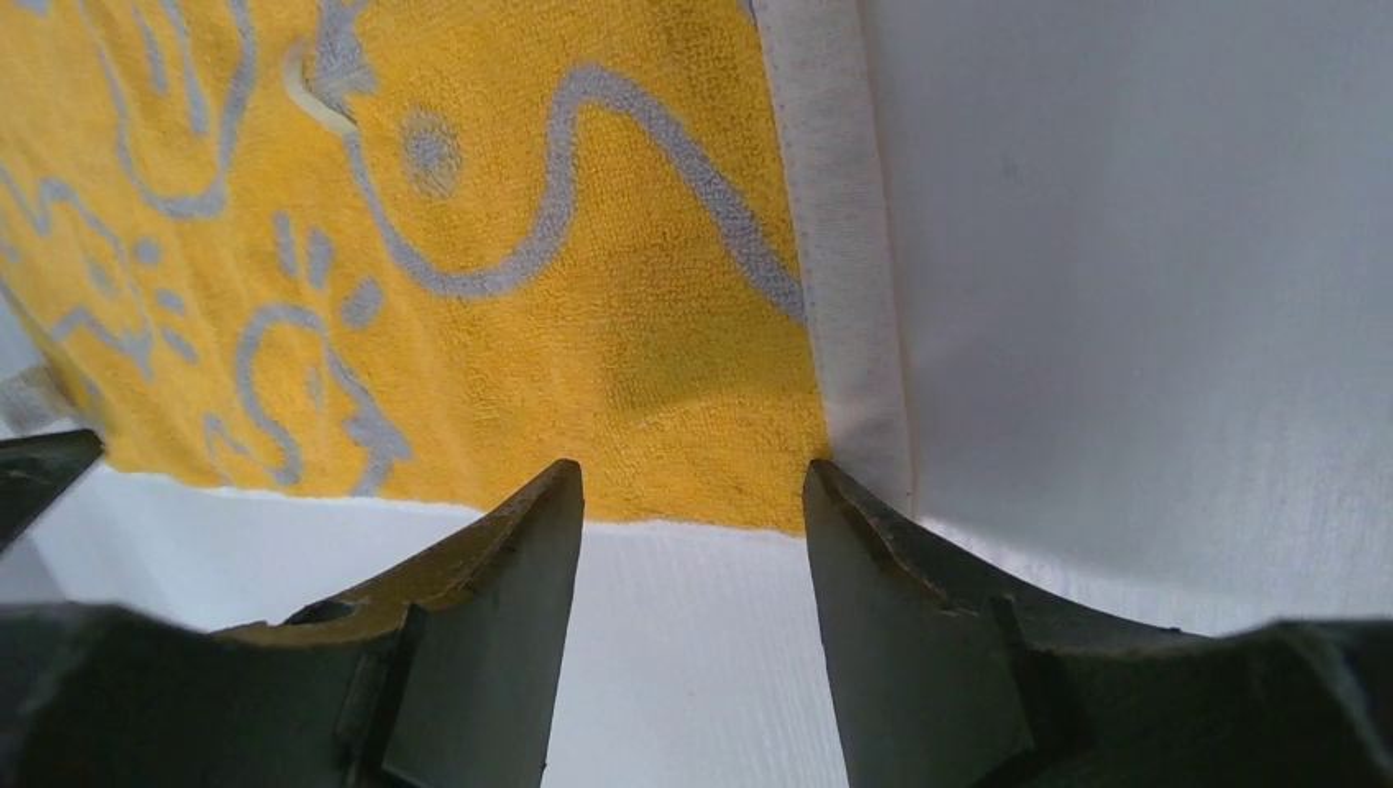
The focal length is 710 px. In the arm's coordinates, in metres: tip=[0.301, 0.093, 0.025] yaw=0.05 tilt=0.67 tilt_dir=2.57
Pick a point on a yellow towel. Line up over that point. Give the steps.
Yellow towel: at (398, 266)
Spot straight below the gripper: (731, 441)
Offset right in the picture ≈ -0.102 m
Offset up in the picture ≈ 0.024 m
Picture right, in the arm's axes = (cos(yaw), sin(yaw)) = (cos(0.05), sin(0.05)) = (0.999, 0.050)
Picture up, in the arm's axes = (-sin(yaw), cos(yaw)) = (-0.050, 0.999)
Move = offset right × picture right + offset up × picture up = -0.102 × (0.999, 0.050) + 0.024 × (-0.050, 0.999) = (-0.103, 0.019) m
Target = tip + move = (0.301, 0.093) + (-0.103, 0.019) = (0.198, 0.112) m
Length of the move = √((-0.103)² + 0.019²) = 0.105 m
Already lined up (within 0.02 m)? 0.105 ≥ 0.02, so no
